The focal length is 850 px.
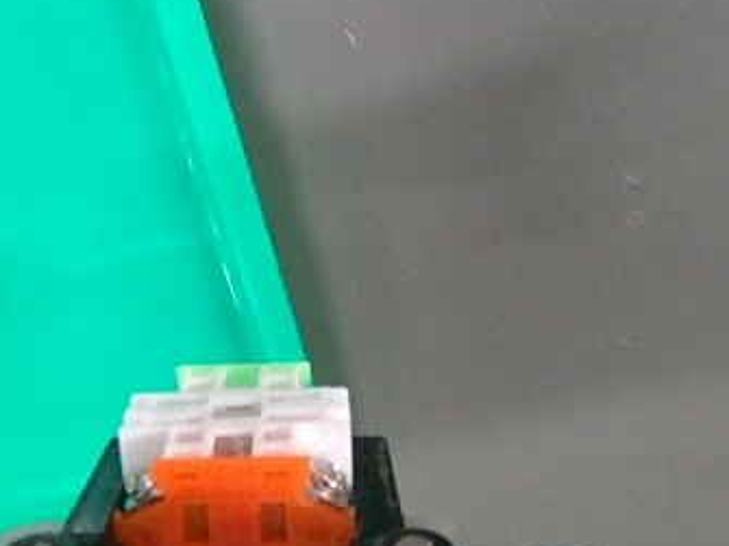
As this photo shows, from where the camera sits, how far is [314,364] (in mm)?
385

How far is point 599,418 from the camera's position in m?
0.426

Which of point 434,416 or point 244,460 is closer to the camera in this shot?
point 244,460

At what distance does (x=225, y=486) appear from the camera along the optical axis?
130 mm

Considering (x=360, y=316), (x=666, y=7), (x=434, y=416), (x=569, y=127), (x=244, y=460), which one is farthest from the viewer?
(x=434, y=416)

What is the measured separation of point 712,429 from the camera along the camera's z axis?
440mm

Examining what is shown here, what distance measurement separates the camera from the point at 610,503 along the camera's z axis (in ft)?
1.512

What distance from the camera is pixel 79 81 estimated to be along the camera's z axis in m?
0.298

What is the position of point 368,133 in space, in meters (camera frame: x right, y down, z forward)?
(0.001, -0.054, 0.326)

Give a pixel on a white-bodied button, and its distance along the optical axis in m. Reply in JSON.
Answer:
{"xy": [233, 507], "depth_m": 0.131}

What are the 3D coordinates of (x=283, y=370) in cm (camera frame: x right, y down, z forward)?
(-1.5, 1.8, 15.7)

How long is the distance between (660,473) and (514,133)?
21.7 centimetres

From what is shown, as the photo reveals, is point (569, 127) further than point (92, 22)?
Yes

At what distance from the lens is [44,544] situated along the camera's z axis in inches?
4.67

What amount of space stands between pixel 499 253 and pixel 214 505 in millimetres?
251

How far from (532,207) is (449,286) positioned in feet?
0.161

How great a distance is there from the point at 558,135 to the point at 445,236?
6.1 cm

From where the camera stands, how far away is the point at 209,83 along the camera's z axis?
0.902 feet
